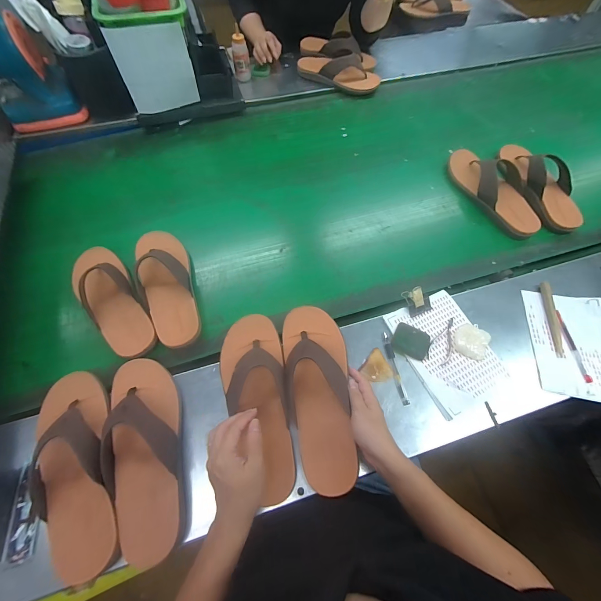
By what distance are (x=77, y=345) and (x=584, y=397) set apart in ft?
3.134

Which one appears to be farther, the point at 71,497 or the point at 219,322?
the point at 219,322

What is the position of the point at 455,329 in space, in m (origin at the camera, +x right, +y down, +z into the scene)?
(0.301, 0.056, 0.566)

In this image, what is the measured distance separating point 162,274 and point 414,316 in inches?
20.54

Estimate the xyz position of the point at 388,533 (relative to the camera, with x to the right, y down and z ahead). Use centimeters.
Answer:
(10.9, 28.9, 36.2)

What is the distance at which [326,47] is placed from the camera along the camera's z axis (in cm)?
97.8

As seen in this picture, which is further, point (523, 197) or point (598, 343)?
point (523, 197)

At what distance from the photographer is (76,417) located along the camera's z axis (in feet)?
1.400

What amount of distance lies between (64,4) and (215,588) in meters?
1.236

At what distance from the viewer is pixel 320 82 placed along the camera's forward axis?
939 millimetres

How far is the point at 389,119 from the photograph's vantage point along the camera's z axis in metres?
0.915

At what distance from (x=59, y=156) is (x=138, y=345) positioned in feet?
2.106

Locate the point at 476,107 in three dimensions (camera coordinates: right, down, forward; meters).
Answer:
(0.563, -0.618, 0.935)

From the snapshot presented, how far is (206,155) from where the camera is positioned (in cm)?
81.4

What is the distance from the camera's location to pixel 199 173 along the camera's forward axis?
0.795 meters

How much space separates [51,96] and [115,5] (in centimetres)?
32.8

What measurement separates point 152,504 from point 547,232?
3.210 feet

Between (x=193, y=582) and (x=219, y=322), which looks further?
(x=219, y=322)

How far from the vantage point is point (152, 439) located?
426 mm

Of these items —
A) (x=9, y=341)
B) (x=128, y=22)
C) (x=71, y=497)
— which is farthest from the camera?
(x=128, y=22)

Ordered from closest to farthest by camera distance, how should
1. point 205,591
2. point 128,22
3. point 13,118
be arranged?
1. point 205,591
2. point 128,22
3. point 13,118

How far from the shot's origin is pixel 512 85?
3.129ft

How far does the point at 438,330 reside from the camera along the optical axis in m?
0.569
